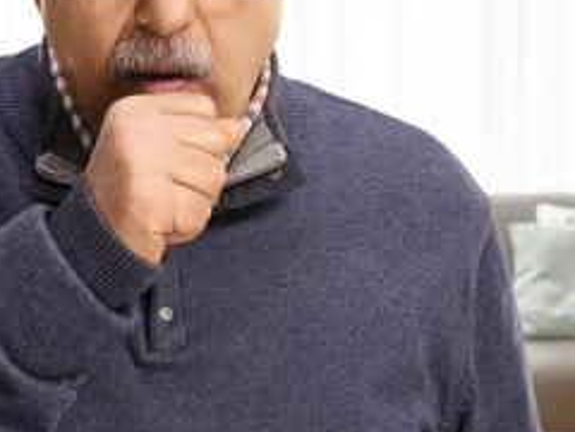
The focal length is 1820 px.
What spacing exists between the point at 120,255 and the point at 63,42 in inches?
7.8

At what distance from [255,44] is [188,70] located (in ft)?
0.19

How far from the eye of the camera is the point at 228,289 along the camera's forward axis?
3.66 feet

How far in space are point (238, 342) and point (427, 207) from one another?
173mm

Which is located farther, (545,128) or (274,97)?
(545,128)

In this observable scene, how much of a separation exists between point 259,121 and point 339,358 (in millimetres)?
165

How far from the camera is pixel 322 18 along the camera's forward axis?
6318 millimetres

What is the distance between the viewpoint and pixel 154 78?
1.05m

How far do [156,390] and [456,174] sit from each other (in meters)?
0.27

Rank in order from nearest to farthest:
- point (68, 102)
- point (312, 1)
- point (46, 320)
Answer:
point (46, 320)
point (68, 102)
point (312, 1)

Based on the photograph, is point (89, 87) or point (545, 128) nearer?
point (89, 87)

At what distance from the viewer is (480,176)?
22.0 feet

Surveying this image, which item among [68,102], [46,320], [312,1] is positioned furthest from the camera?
[312,1]

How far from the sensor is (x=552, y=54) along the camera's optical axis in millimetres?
6797

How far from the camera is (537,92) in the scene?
22.2 ft

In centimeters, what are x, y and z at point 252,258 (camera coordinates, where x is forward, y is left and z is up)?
(113, 2, -3)

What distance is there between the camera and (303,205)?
116 cm

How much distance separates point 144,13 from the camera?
3.42ft

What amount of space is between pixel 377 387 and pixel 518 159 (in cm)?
565

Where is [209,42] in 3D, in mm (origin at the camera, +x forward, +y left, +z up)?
(1065, 46, 102)

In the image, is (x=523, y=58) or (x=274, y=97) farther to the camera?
(x=523, y=58)

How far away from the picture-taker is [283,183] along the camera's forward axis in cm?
116

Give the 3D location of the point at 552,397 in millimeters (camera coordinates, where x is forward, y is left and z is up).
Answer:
(4832, -697, -476)
